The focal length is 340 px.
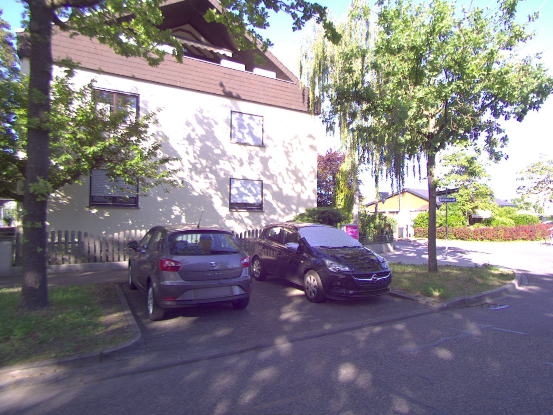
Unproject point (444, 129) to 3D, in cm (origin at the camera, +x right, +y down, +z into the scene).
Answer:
(444, -199, 895)

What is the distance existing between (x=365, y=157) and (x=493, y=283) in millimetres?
8592

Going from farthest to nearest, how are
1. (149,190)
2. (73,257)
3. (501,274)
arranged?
(149,190), (73,257), (501,274)

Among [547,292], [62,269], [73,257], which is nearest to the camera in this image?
[547,292]

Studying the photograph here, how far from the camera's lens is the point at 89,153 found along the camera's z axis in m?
8.96

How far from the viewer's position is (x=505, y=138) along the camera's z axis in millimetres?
10449

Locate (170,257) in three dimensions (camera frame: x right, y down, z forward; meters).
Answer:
(-1.58, 0.72, 5.11)

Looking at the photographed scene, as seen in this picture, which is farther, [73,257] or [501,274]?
[73,257]

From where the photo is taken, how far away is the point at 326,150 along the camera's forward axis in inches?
910

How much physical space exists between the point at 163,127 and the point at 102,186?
9.98 ft

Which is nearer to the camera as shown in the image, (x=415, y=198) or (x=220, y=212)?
(x=220, y=212)

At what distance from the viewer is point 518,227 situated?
85.1 ft

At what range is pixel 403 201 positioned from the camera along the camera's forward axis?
37125mm

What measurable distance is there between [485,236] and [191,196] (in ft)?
76.3

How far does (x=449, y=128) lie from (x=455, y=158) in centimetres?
2413

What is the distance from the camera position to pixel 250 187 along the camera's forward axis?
1488 centimetres

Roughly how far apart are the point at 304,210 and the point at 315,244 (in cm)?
768

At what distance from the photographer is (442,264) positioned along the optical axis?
10698 mm

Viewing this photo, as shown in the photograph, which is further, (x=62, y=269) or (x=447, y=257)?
(x=447, y=257)

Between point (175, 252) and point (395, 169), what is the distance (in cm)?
1213

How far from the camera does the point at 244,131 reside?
14.8 metres

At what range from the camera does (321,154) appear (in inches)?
894

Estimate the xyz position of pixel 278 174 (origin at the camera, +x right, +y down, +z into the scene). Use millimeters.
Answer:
(79, -1450, 15543)
